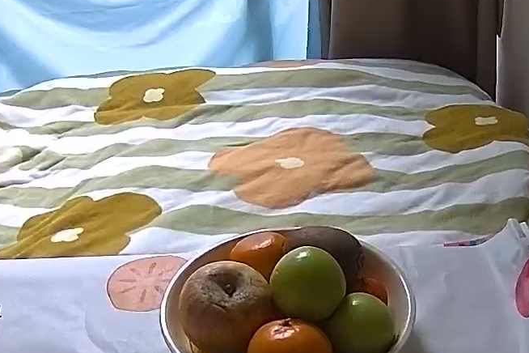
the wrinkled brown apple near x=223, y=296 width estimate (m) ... 0.072
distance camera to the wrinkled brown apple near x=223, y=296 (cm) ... 43.9
